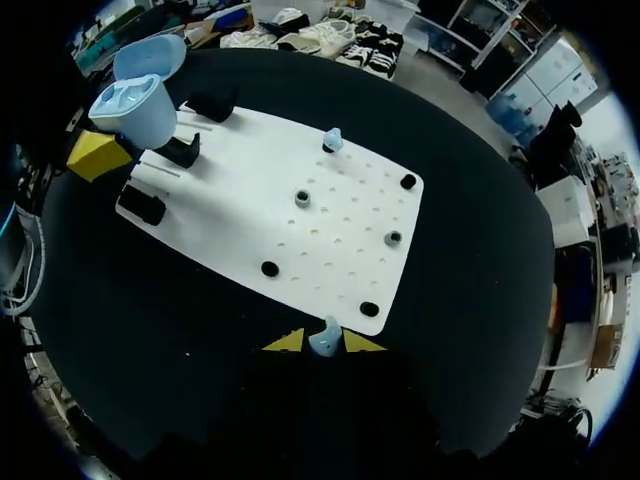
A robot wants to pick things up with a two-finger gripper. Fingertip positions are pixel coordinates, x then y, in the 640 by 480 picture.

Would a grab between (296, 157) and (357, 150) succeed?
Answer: Yes

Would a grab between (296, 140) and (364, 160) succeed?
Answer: Yes

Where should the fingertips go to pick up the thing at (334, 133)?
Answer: [[307, 149], [350, 159]]

